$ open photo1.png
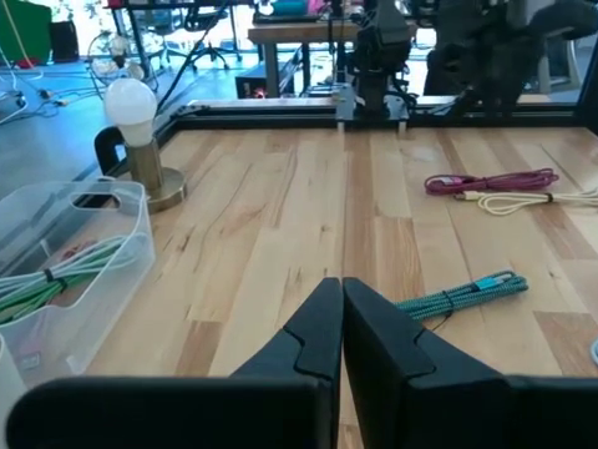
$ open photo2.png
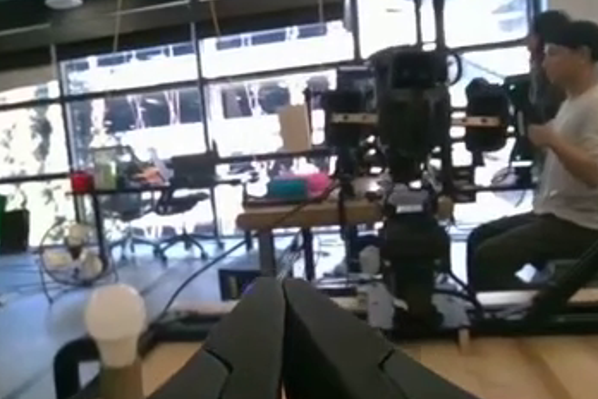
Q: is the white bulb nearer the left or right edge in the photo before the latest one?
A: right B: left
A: B
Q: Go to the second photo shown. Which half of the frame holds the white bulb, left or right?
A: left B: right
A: A
